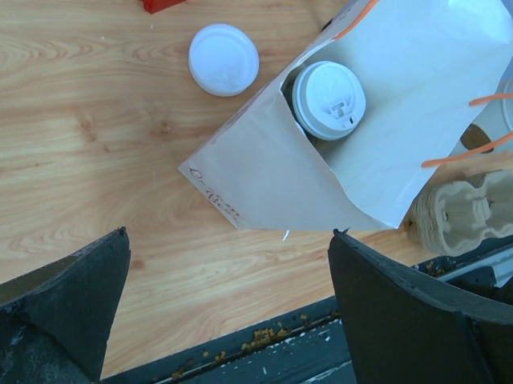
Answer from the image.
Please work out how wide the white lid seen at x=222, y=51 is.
roughly 3.7 in
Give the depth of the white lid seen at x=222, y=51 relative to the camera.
Close to 17.7 in.
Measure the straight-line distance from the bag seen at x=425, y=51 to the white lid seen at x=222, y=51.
~9.3 in
